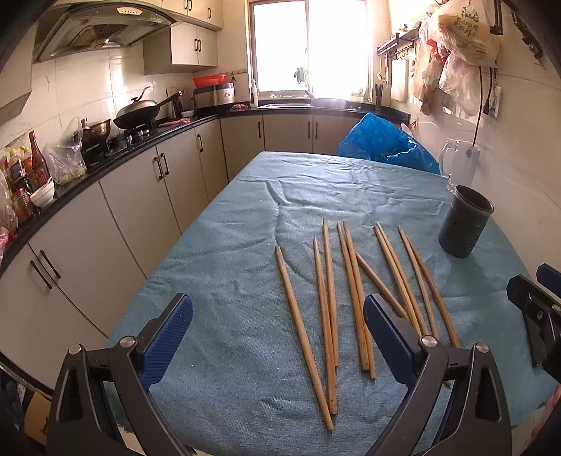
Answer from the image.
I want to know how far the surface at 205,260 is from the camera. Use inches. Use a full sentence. The depth of the surface at 205,260 is 11.2 inches.
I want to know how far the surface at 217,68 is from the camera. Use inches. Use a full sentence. The depth of the surface at 217,68 is 64.4 inches.
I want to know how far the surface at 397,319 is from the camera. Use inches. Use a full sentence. The depth of the surface at 397,319 is 3.2 inches.
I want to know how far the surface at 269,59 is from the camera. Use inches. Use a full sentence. The depth of the surface at 269,59 is 63.6 inches.
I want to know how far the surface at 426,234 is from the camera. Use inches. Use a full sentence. The depth of the surface at 426,234 is 12.7 inches.
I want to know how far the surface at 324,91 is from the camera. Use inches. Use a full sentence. The depth of the surface at 324,91 is 67.6 inches.
